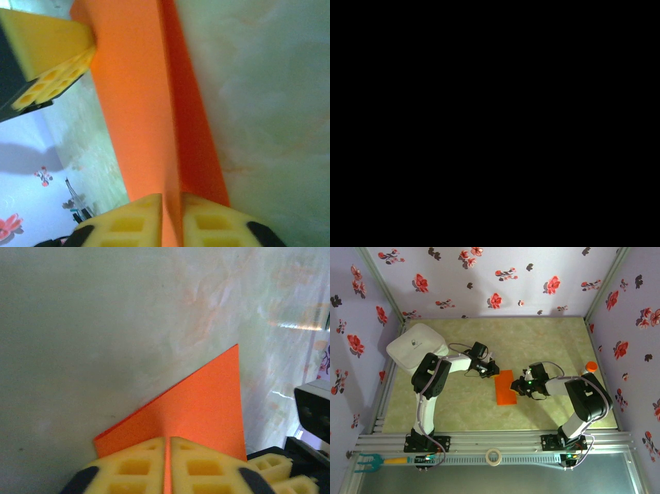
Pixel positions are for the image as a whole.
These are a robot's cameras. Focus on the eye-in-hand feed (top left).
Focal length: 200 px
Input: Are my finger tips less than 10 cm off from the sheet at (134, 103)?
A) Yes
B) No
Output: A) Yes
